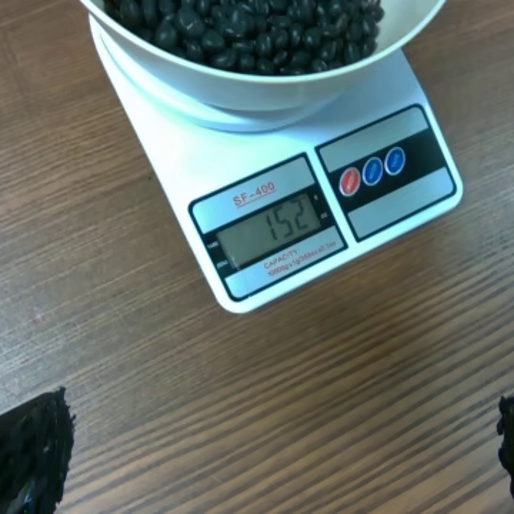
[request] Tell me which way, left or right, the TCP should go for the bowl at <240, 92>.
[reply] left
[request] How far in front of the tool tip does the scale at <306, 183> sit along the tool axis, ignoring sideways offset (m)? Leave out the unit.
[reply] 0.166
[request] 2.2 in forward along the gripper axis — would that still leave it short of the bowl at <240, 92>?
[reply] yes
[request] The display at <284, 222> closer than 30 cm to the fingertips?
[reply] yes
